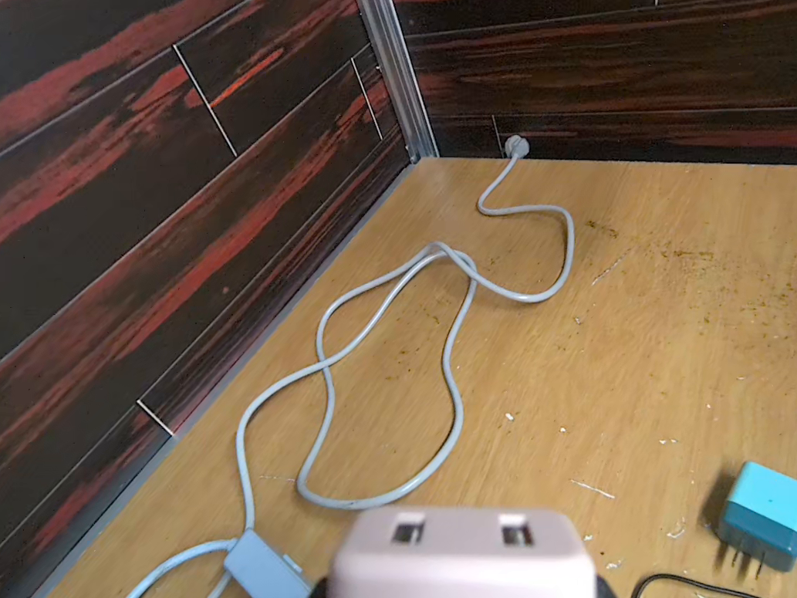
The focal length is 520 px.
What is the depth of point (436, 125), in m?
0.760
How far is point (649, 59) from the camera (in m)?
0.569
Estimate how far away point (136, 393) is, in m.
0.492
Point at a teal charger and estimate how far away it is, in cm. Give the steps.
Location: (769, 504)
Opposite edges: (751, 555), (784, 475)
Size in pixels = √((784 − 751)² + (555 − 475)²) = 87 px
Real size ≈ 4.8 cm
Distance from the camera = focal length × real size / size in pixels = 520 × 4.8 / 87 = 28.7 cm
